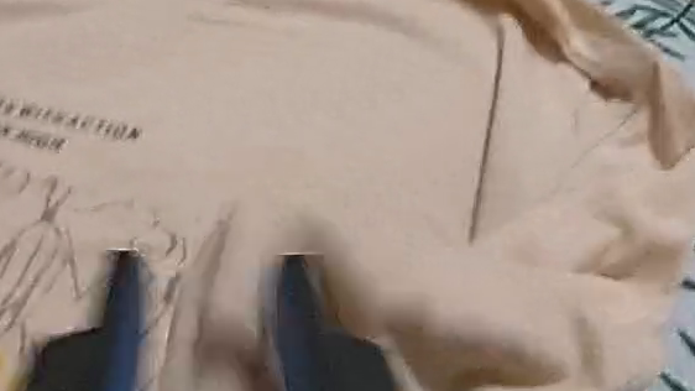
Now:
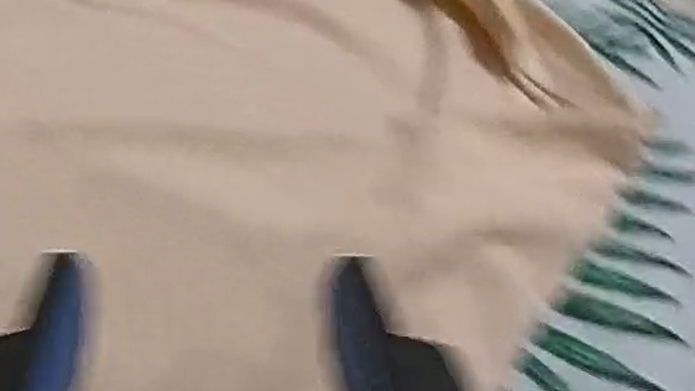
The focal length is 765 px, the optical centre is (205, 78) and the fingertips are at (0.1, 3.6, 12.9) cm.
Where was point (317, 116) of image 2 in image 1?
[407, 101]
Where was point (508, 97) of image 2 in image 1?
[566, 78]
